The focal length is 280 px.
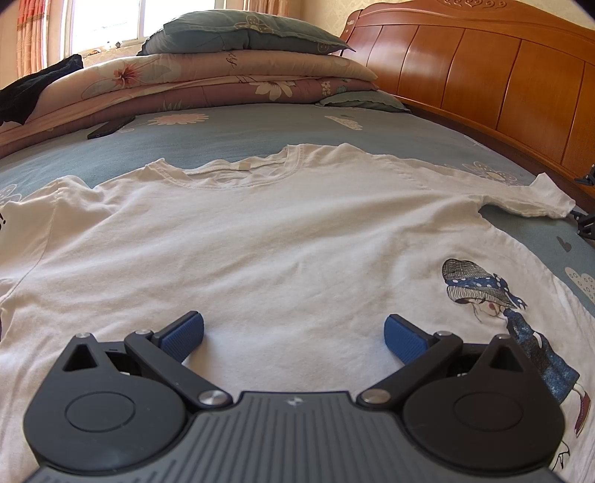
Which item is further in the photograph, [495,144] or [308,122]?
[495,144]

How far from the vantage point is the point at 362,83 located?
0.93 metres

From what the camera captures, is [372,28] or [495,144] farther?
[372,28]

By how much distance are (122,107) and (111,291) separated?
755 mm

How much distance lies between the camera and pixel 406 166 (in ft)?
1.22

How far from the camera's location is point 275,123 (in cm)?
54.8

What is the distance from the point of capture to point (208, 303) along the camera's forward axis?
0.16m

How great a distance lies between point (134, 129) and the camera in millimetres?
494

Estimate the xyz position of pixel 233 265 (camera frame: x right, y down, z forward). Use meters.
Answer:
(-0.042, 0.011, 0.186)

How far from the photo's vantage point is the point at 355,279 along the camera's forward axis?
0.18 m

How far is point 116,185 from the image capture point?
0.868 ft

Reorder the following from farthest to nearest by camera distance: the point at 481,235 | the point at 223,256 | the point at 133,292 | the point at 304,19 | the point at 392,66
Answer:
the point at 304,19 → the point at 392,66 → the point at 481,235 → the point at 223,256 → the point at 133,292

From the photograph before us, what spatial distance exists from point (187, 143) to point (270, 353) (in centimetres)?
39.3

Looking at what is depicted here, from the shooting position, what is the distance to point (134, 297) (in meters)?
0.15

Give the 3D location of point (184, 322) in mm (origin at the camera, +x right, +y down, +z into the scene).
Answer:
(-52, 34, 120)

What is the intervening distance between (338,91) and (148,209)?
0.92 meters

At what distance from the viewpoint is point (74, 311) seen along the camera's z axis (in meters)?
0.13

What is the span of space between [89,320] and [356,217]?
0.753 feet

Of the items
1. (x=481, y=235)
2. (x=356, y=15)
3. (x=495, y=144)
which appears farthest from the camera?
(x=356, y=15)

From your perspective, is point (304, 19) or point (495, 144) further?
point (304, 19)

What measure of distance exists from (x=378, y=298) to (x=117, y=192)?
276mm

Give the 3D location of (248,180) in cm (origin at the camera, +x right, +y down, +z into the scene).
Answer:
(-5.1, -7.8, 30.1)

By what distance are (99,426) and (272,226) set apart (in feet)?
0.66
